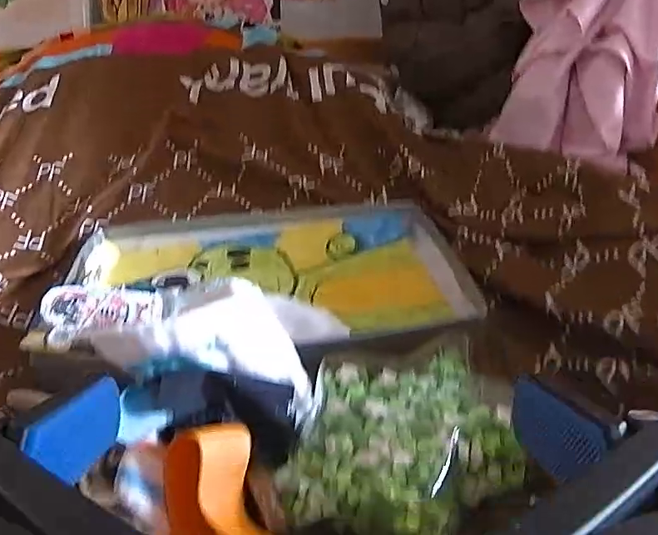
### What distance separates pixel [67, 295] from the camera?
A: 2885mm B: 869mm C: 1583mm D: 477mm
D: 477mm

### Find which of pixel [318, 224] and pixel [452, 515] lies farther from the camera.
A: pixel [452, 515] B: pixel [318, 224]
B: pixel [318, 224]

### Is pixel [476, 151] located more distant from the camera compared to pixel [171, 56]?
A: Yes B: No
B: No

